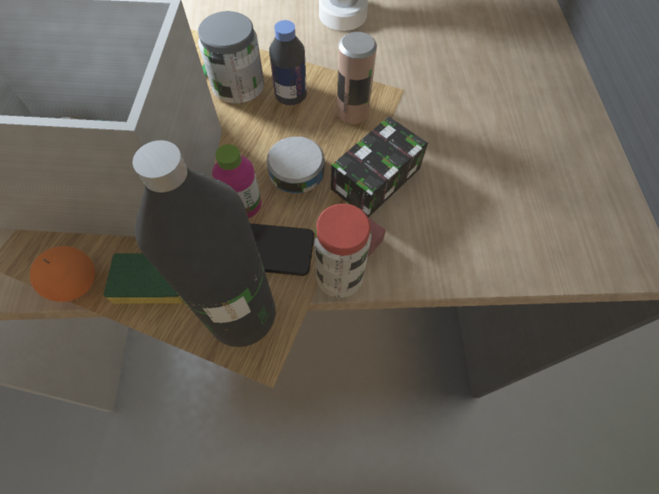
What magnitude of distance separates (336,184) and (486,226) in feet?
0.73

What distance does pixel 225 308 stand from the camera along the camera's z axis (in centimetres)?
40.6

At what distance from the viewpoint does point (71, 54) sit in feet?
1.84

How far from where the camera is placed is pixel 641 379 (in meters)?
1.43

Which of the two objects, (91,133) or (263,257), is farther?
(263,257)

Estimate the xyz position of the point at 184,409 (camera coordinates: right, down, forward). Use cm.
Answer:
(-46.5, 52.2, 137.1)

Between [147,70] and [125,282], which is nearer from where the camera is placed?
[147,70]

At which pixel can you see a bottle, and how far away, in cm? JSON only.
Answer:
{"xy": [202, 245], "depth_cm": 31.5}

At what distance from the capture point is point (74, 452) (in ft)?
4.31

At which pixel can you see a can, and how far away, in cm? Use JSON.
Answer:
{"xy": [296, 164], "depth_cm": 61.6}

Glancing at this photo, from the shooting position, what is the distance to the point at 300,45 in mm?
641

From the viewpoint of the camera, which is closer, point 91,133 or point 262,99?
point 91,133

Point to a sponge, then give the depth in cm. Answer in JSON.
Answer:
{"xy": [137, 282], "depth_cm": 53.7}

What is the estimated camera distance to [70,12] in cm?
50.8

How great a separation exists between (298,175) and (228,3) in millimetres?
466

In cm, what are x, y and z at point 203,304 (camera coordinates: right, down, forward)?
(-11.5, 5.3, 39.1)

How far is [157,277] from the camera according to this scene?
54.1cm

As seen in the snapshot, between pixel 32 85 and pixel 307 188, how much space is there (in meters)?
0.42

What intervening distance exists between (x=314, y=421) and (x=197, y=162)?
3.391 ft

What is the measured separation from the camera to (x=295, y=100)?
709 millimetres
